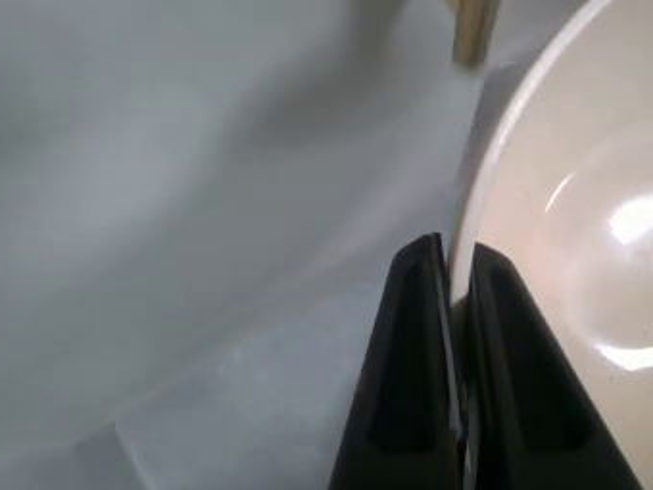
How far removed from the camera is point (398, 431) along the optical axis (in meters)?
0.074

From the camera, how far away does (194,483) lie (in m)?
0.747

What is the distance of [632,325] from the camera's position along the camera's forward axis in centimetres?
15.5

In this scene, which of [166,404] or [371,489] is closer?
[371,489]

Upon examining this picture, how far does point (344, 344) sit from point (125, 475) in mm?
280

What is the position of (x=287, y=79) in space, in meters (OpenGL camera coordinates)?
(-0.012, 0.054, -0.215)

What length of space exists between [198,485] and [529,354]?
73.9 cm

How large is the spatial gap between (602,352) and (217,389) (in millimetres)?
642

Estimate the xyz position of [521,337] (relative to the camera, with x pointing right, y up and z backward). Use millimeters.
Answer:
(27, -13, -84)

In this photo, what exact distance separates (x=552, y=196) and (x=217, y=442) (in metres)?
0.676

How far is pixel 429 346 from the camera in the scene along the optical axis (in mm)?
85

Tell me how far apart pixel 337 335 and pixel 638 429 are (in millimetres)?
602

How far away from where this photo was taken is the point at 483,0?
0.162 meters

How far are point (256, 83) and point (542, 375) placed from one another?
15.3 cm

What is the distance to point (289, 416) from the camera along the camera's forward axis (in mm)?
745

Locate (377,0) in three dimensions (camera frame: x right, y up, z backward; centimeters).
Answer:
(1.6, 7.5, -19.8)

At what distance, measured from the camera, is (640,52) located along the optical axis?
5.11 inches

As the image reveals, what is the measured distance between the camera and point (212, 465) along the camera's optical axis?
746 millimetres

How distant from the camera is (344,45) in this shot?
0.704ft
